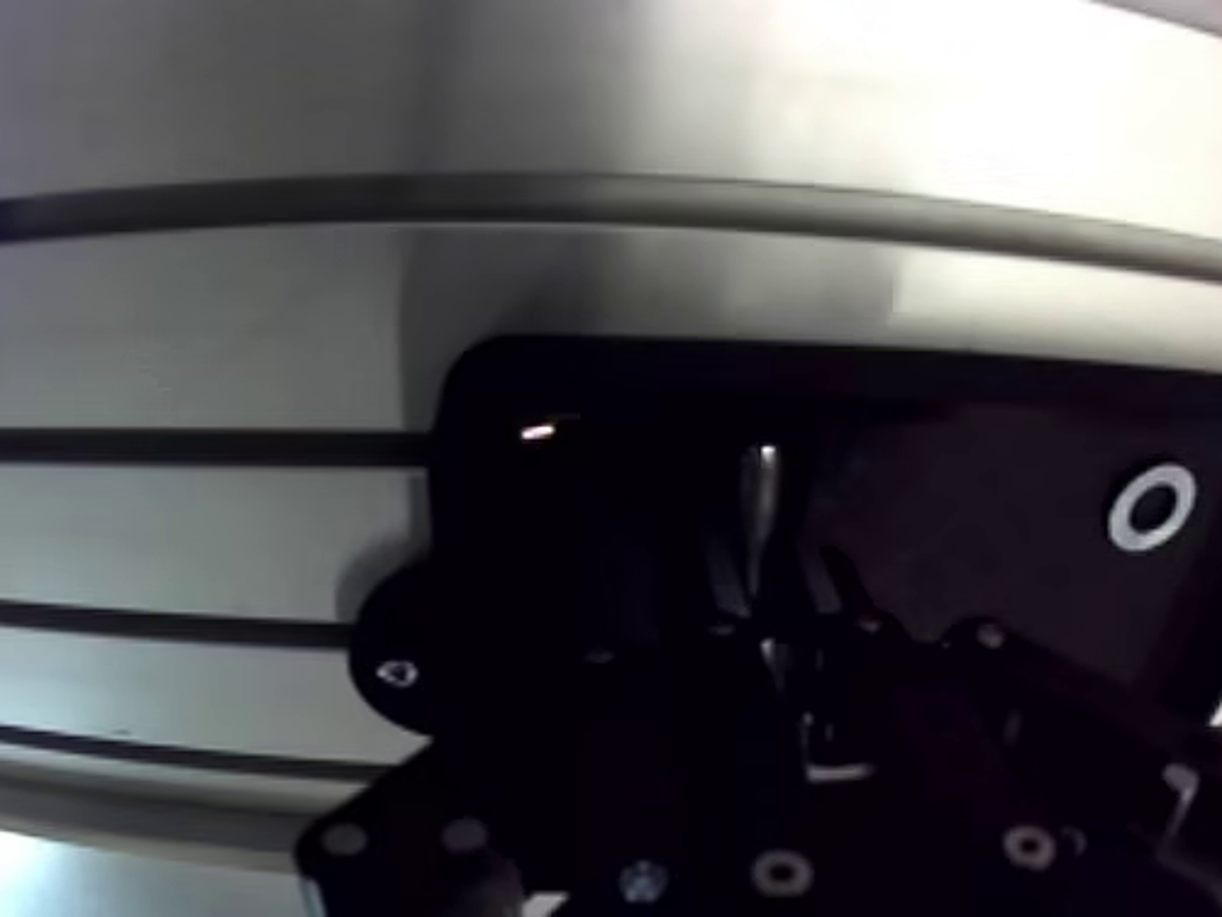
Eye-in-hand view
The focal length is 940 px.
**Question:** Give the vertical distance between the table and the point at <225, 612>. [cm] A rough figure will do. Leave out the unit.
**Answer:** 0

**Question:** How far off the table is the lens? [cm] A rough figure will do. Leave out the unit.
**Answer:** 15

